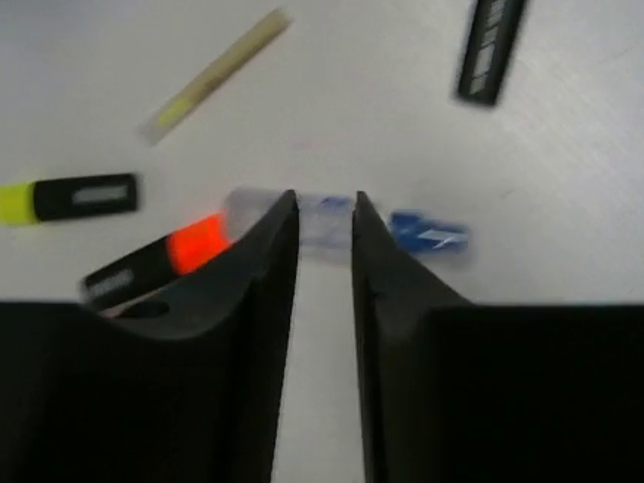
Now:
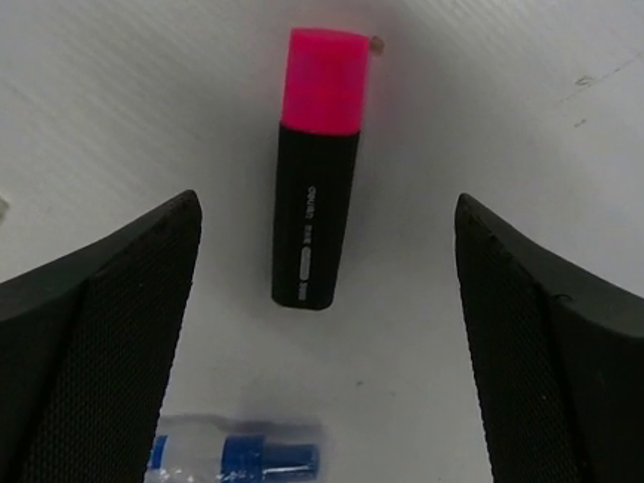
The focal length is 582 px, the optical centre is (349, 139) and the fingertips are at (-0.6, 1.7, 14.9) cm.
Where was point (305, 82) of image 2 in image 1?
out of view
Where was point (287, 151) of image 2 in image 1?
out of view
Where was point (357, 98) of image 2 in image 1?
out of view
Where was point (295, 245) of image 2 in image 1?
[475, 48]
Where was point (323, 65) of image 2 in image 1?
out of view
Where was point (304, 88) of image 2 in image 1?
out of view
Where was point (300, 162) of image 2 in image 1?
out of view
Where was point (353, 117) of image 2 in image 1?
out of view
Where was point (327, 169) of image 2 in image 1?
out of view
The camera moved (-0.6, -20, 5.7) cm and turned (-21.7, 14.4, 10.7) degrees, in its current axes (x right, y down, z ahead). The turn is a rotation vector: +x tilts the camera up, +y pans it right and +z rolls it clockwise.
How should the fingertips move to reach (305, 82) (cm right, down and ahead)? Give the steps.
Same point in image 1: out of view, so can't triangulate
Depth by eye ≈ 18.5 cm
Right of the camera = (x − centre x) × depth / focal length = (305 − 349) × 18.5 / 582 = -1.4 cm
Down from the camera = (y − centre y) × depth / focal length = (82 − 139) × 18.5 / 582 = -1.8 cm
Offset = (right, down, depth) − fingertips = (-1.4, -1.8, 18.5) − (-0.6, 1.7, 14.9) = (-0.8, -3.5, 3.6) cm
Between the fingers? no
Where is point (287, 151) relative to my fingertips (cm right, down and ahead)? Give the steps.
Same point in image 1: out of view, so can't triangulate
Depth by eye ≈ 19.6 cm
Right of the camera = (x − centre x) × depth / focal length = (287 − 349) × 19.6 / 582 = -2.1 cm
Down from the camera = (y − centre y) × depth / focal length = (151 − 139) × 19.6 / 582 = 0.4 cm
Offset = (right, down, depth) − fingertips = (-2.1, 0.4, 19.6) − (-0.6, 1.7, 14.9) = (-1.5, -1.3, 4.7) cm
Between the fingers? no
